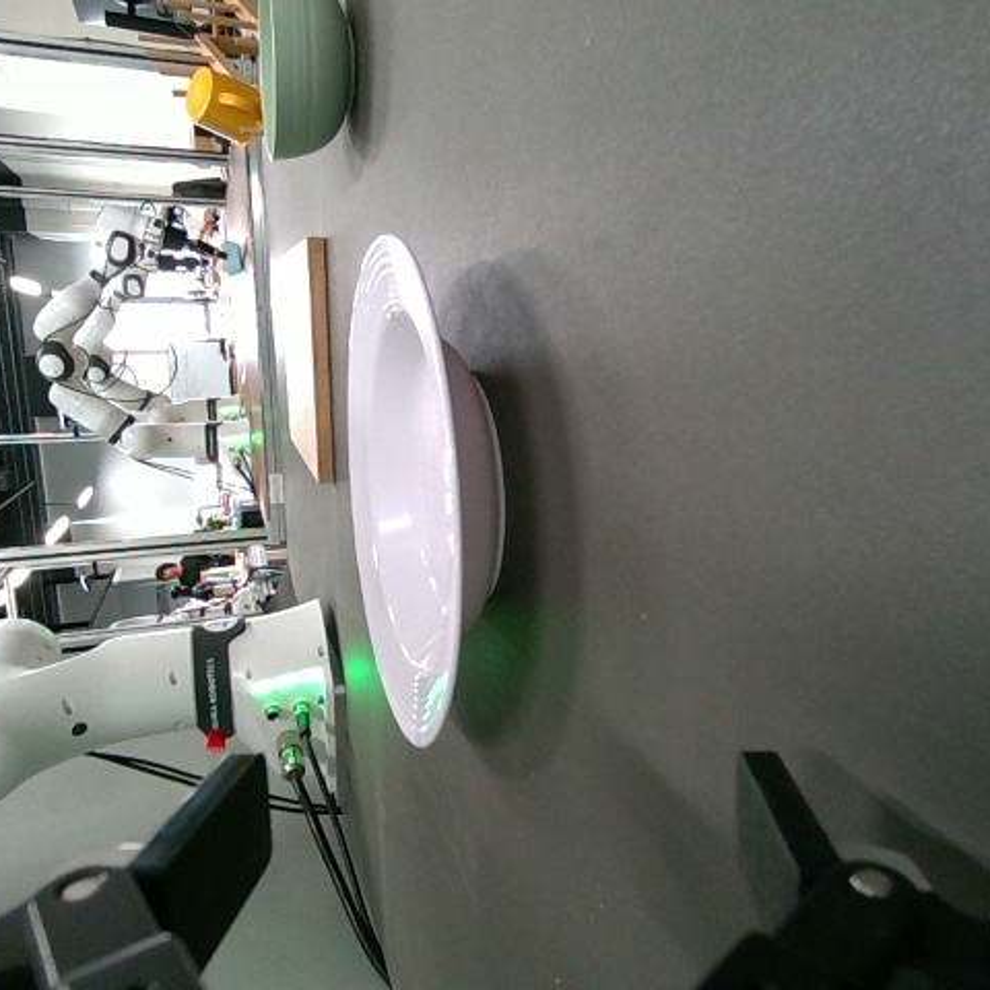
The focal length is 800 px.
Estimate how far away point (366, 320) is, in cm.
38.6
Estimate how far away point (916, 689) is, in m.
0.133
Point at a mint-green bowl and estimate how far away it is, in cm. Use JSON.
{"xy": [308, 50], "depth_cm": 51.5}
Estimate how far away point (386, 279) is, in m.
0.341
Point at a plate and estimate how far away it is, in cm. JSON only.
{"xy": [425, 458], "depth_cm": 38.7}
